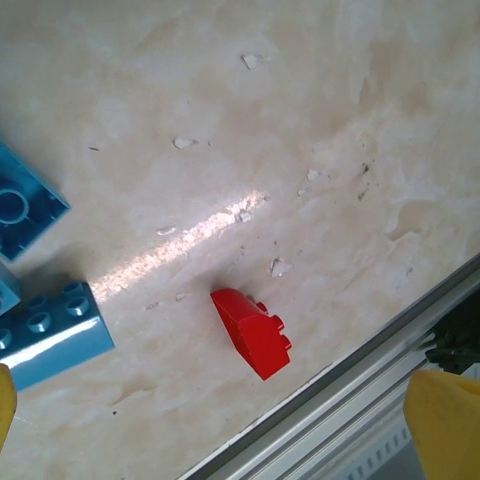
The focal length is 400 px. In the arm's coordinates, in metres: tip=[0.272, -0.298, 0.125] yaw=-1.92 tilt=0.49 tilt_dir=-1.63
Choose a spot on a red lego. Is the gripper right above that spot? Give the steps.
Red lego: pixel (259, 342)
Going straight down, the gripper lands at: (105, 249)
Offset right in the picture: about 0.069 m
Offset up in the picture: about -0.053 m
Picture right, in the arm's axes = (cos(yaw), sin(yaw)) = (cos(-1.92), sin(-1.92)) = (-0.342, -0.940)
Picture up, in the arm's axes = (-sin(yaw), cos(yaw)) = (0.940, -0.342)
Move = offset right * picture right + offset up * picture up = 0.069 * (-0.342, -0.940) + (-0.053) * (0.940, -0.342) = (-0.073, -0.047) m
Goal = tip + move = (0.272, -0.298) + (-0.073, -0.047) = (0.199, -0.345) m
Distance to move = sqrt((-0.073)^2 + (-0.047)^2) = 0.087 m
Lined up (within 0.02 m)? 0.087 >= 0.02, so no
